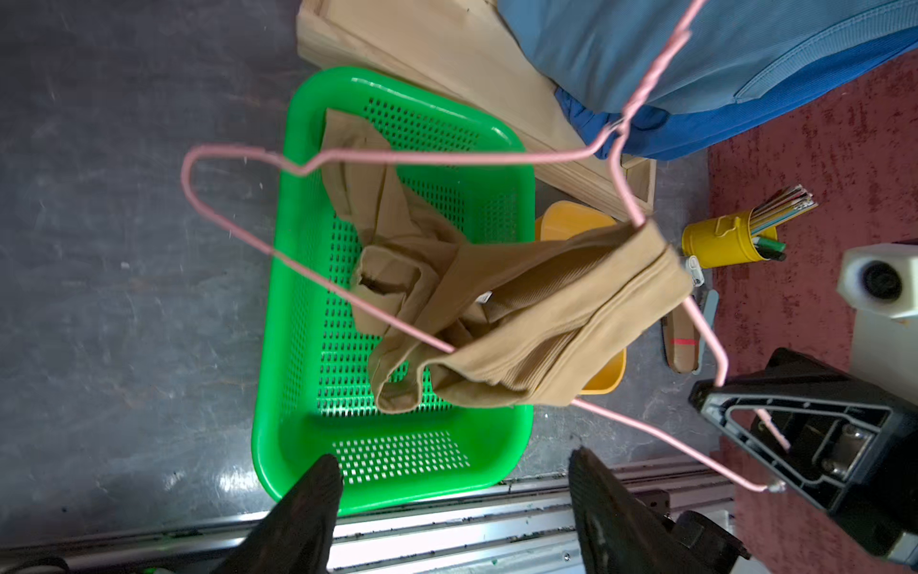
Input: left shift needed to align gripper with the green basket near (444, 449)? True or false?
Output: true
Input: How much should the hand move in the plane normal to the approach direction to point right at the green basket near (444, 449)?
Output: left: 1 centimetre, then down: 22 centimetres
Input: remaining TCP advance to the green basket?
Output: 18 centimetres
